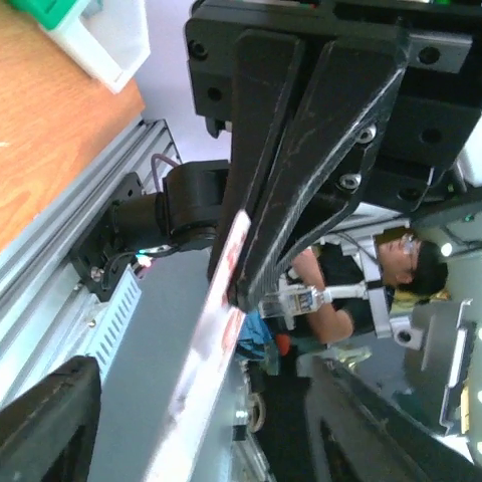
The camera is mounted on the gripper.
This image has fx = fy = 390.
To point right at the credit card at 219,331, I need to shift 0.4cm right and 0.9cm up.
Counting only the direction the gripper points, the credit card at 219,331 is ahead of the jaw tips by 0.6cm.
